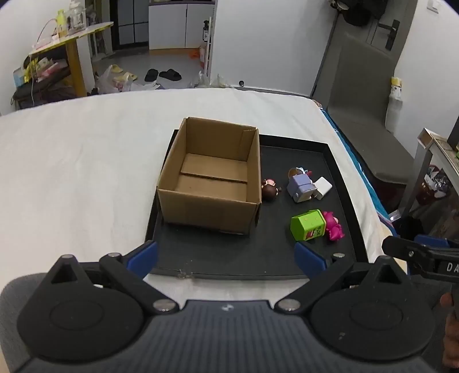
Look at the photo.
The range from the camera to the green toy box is 14.3 inches.
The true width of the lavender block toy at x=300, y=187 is 2.2 inches.
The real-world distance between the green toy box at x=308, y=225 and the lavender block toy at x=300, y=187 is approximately 3.8 inches.
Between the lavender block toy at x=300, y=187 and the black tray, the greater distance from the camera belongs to the lavender block toy.
